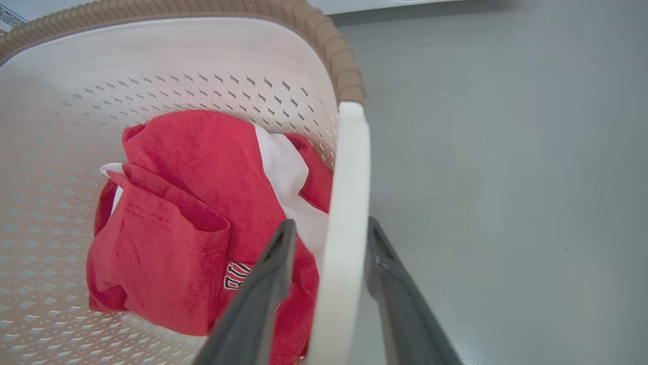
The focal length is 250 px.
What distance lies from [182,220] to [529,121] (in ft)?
0.92

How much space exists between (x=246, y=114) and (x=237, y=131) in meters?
0.02

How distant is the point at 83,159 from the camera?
0.22 metres

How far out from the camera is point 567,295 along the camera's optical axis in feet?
0.59

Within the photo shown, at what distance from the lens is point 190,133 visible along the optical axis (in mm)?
184

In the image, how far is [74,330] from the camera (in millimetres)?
187

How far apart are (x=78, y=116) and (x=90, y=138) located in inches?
0.84

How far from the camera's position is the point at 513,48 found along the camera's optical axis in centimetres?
20.9

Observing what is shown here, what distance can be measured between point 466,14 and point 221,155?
0.25 metres

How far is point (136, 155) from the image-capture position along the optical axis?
184 millimetres

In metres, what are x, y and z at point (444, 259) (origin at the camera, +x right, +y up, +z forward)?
(0.101, -0.063, 0.205)

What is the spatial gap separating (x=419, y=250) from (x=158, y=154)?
22.1 centimetres

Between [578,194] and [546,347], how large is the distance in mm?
120

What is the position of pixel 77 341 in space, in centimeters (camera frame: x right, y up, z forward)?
(-19.1, -12.3, 18.1)

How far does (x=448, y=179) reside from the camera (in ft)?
0.69

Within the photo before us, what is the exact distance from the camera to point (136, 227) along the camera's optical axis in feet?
0.56

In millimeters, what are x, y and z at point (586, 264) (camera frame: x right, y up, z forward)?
(202, -62, 179)

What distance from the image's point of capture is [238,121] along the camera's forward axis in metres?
0.18
